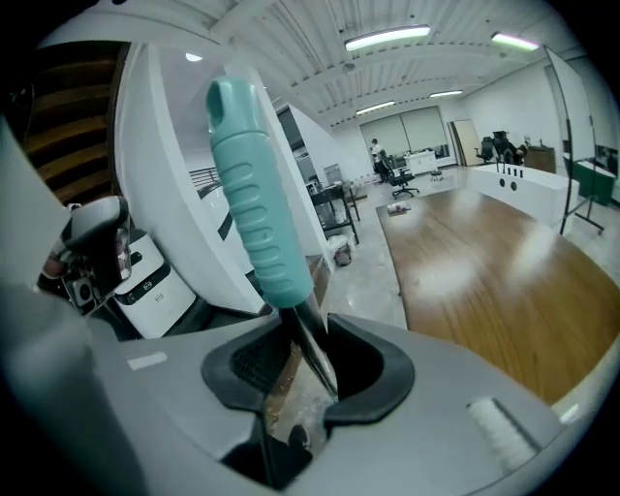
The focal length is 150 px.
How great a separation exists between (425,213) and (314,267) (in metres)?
1.017

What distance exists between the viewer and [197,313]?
3.305 ft

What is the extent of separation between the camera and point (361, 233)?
2233 millimetres

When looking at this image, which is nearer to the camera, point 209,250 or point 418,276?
point 418,276

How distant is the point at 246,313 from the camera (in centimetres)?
96.6

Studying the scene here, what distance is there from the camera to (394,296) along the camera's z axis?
42.89 inches

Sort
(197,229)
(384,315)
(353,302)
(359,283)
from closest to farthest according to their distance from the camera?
(197,229), (384,315), (353,302), (359,283)

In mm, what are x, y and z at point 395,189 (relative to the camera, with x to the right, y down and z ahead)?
(2469, -1496, 3769)

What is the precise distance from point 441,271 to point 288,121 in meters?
7.460

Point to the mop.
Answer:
[260,217]

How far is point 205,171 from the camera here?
5.882 m

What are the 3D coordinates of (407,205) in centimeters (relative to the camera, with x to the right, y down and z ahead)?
(50.3, -18.3, 67.0)

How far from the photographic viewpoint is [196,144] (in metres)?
4.875

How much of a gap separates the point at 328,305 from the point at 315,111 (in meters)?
4.298

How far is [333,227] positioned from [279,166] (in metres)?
1.086

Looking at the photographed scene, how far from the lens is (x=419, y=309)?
0.782ft

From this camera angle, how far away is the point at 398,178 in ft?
9.303

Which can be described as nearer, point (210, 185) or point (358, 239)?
point (210, 185)
